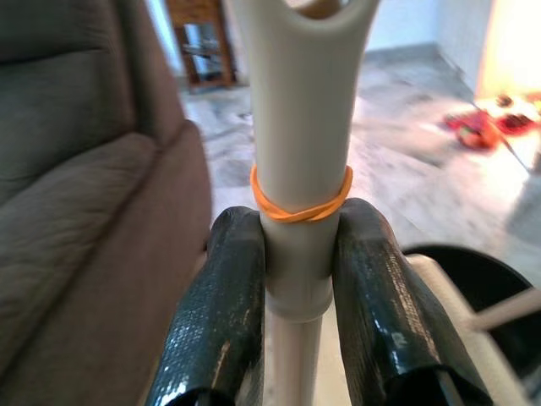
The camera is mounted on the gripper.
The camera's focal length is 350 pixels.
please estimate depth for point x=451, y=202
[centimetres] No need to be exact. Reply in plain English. From where the picture was taken, point x=451, y=202 is about 124 cm away.
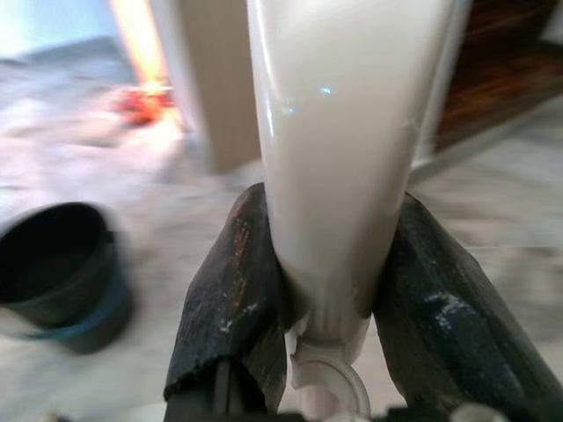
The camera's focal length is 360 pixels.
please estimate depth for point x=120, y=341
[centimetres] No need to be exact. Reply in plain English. From where the picture was taken, point x=120, y=341 is about 90 cm away.
